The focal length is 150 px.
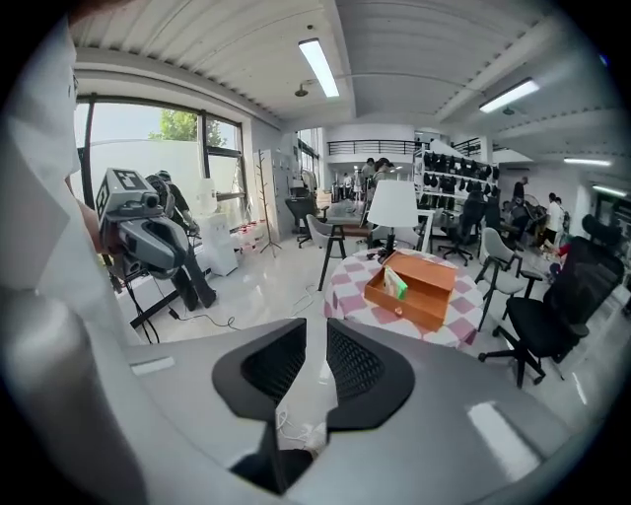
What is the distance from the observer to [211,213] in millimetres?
1678

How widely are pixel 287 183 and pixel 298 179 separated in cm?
75.9

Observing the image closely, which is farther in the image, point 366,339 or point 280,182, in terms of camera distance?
point 280,182

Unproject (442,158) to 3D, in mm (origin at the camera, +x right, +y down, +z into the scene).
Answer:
(2405, -1712, 2083)

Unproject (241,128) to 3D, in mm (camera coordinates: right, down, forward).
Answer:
(-1545, -2426, 2357)

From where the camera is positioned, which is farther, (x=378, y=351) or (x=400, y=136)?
(x=400, y=136)

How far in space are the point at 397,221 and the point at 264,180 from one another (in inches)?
108.95

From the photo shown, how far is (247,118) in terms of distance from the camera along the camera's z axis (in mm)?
2220

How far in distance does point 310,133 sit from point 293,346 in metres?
5.773

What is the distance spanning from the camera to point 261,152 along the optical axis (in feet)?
8.008

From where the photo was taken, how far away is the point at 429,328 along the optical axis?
305 millimetres

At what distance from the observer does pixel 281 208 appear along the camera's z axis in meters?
3.021

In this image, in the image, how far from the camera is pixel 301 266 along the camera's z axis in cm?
206.5

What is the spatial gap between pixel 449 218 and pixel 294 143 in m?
4.529

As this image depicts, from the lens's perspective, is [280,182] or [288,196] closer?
[280,182]

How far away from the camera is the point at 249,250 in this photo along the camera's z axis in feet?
7.763

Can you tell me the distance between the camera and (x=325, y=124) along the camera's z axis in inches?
115.66

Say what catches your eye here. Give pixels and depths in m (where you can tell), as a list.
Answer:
- orange wooden box [414,289]: 0.438 m
- checked cloth [348,285]: 0.528 m
- stand [262,192]
- small green-and-white package [394,284]: 0.412 m
- table lamp [393,208]: 0.513 m
